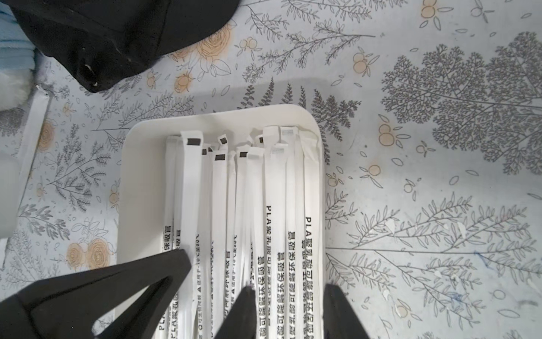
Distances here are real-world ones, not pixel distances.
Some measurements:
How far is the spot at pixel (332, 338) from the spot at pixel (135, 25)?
As the crow flies, the spot at pixel (332, 338) to the spot at pixel (135, 25) is 289 mm.
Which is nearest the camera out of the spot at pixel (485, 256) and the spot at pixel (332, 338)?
In the depth comparison of the spot at pixel (485, 256) and the spot at pixel (332, 338), the closer one is the spot at pixel (332, 338).
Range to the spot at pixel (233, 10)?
The camera is separated from the spot at pixel (233, 10) by 244 mm.
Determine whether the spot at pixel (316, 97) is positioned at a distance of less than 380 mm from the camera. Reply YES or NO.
YES.
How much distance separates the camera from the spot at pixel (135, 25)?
The z-distance from the camera to the spot at pixel (135, 25) is 248 mm.
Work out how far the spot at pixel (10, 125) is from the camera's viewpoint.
The z-distance from the camera to the spot at pixel (10, 125) is 390 mm.
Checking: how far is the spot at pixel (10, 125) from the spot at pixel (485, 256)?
The real-world distance between the spot at pixel (10, 125) and the spot at pixel (485, 256) is approximately 578 mm.
